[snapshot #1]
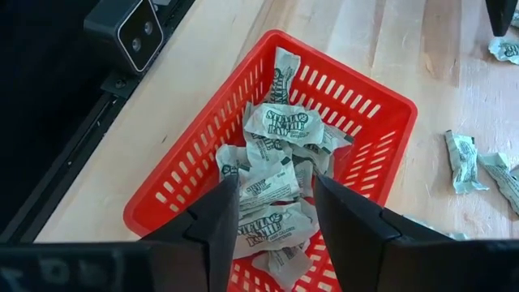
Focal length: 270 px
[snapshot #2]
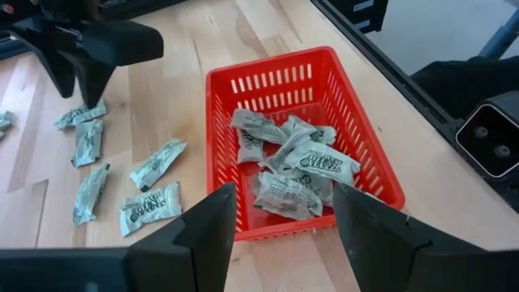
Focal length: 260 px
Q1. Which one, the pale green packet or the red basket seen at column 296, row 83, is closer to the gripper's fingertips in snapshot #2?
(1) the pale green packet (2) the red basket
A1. 2

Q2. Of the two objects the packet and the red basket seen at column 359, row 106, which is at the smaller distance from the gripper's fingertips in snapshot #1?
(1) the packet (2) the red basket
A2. 2

